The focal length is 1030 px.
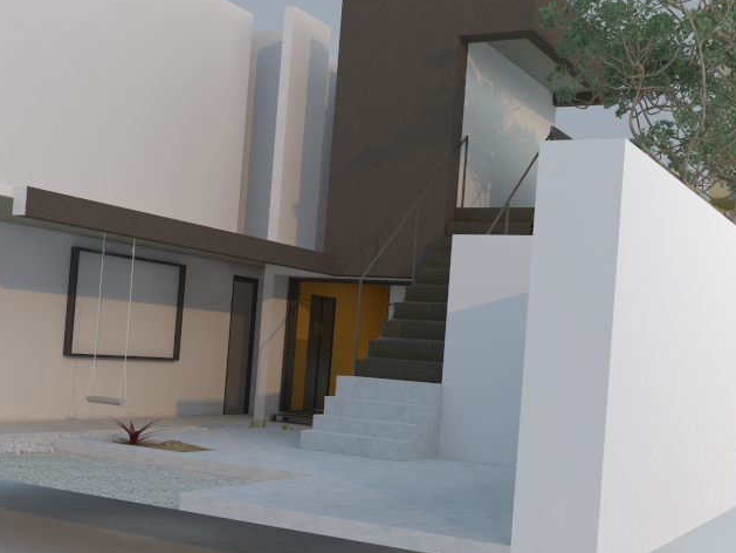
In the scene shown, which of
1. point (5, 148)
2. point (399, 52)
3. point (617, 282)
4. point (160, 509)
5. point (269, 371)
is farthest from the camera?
point (269, 371)

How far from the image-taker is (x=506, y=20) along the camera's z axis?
12.7 metres

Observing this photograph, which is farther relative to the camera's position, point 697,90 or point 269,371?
point 269,371

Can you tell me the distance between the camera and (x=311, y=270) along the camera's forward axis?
13208 mm

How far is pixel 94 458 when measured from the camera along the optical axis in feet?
30.0

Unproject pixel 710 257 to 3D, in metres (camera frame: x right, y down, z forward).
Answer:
(2.52, -0.14, 7.52)

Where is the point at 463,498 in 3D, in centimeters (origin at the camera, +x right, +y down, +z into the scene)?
(70, 160, 738)

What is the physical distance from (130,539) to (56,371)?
3820 millimetres

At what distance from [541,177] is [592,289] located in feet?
2.29

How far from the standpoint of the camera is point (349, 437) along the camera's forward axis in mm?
9924

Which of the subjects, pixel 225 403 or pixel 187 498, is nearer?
pixel 187 498

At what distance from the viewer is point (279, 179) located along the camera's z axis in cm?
1458

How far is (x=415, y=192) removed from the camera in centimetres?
1312

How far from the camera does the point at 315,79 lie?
600 inches

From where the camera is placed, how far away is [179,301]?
1391 centimetres

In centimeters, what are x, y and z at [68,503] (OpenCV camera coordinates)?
(-304, 231, 1052)

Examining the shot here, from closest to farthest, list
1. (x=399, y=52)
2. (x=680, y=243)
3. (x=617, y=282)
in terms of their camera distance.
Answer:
1. (x=617, y=282)
2. (x=680, y=243)
3. (x=399, y=52)

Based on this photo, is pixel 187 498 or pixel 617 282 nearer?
pixel 617 282

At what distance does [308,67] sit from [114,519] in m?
7.65

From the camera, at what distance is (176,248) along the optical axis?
1330cm

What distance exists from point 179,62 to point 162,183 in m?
1.63

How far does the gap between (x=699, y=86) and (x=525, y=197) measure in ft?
12.4

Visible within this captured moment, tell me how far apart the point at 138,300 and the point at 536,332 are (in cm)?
856
